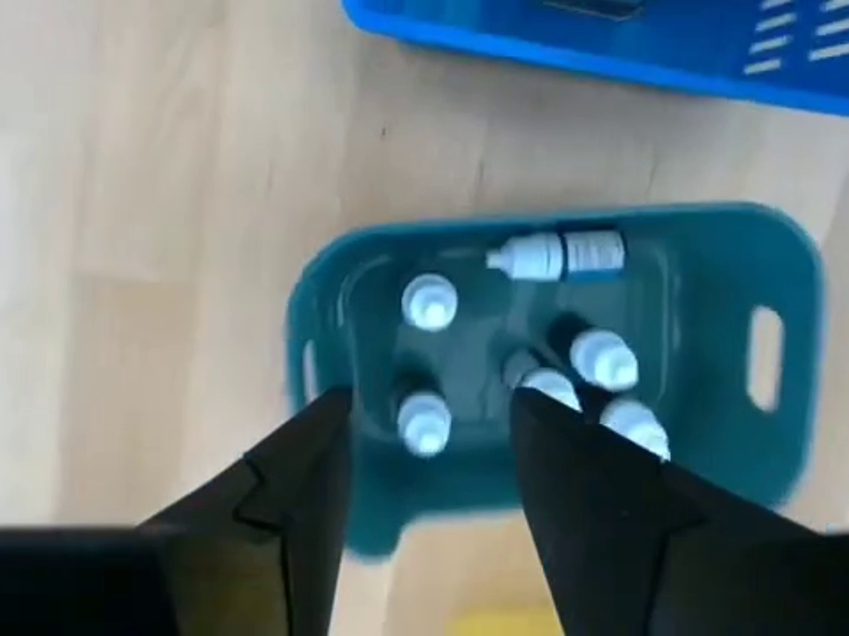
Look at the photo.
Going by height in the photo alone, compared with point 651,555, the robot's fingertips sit higher.
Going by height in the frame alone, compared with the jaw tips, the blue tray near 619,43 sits higher.
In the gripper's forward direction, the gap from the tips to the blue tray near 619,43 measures 129 mm.
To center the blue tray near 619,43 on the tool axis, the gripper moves 73 mm to the right and 75 mm up.
